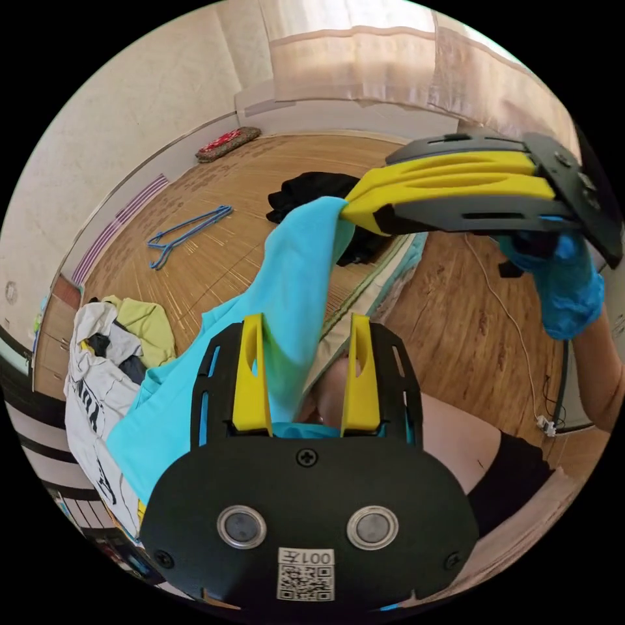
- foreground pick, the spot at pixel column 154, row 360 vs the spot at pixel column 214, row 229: The spot at pixel column 154, row 360
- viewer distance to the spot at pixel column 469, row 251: 92.4cm
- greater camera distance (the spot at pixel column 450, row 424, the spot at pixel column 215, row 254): The spot at pixel column 215, row 254
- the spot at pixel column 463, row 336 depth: 71.9cm
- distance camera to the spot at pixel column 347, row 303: 30.1cm
